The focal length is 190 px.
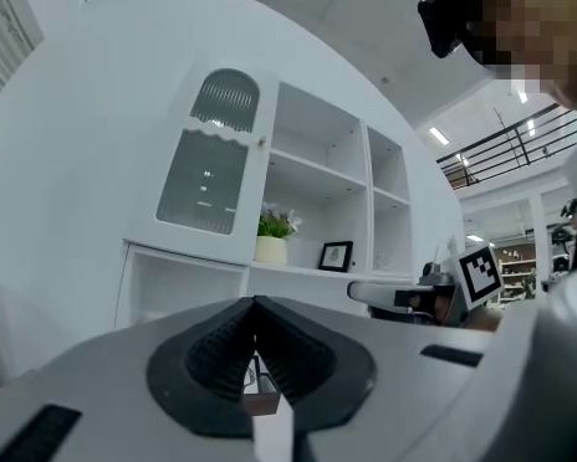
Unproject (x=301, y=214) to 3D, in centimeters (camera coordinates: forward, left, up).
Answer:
(78.5, -5.5, 6.9)

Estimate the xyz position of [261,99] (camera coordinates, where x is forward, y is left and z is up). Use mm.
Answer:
(486, 69, 402)

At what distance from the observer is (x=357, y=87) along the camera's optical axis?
1.197 meters

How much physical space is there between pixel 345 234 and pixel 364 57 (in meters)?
4.940

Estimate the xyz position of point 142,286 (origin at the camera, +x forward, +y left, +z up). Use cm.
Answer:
(43.6, 40.6, -17.6)

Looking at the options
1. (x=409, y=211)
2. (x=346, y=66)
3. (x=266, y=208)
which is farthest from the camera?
(x=346, y=66)

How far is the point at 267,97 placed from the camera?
1.631 feet

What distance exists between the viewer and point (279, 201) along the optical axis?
74.2cm

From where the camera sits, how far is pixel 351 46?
3007mm

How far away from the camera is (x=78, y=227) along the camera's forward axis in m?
0.403

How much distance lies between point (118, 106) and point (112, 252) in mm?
603

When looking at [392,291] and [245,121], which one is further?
[245,121]

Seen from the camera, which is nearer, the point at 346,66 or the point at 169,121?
the point at 169,121

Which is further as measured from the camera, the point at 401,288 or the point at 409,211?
the point at 409,211

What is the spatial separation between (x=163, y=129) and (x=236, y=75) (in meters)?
0.318

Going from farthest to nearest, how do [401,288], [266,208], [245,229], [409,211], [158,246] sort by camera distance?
[409,211] > [266,208] > [245,229] > [158,246] > [401,288]

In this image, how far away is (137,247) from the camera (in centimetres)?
33.0

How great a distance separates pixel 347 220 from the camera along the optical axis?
726 mm

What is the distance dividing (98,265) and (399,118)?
2.192 m

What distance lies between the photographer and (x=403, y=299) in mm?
213

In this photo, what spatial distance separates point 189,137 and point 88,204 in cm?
46.8

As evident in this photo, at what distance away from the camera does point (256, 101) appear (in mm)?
482

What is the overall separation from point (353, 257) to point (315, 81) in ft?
3.541
